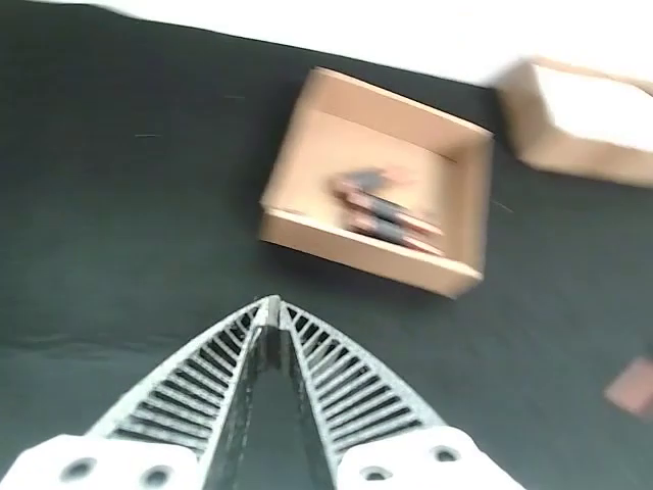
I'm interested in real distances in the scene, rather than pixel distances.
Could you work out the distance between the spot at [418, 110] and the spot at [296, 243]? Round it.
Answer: 16 cm
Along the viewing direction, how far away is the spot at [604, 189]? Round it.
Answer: 44 cm
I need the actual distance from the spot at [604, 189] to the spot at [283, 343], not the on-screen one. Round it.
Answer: 43 cm
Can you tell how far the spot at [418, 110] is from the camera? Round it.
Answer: 38 cm
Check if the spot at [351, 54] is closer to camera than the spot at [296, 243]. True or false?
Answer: false
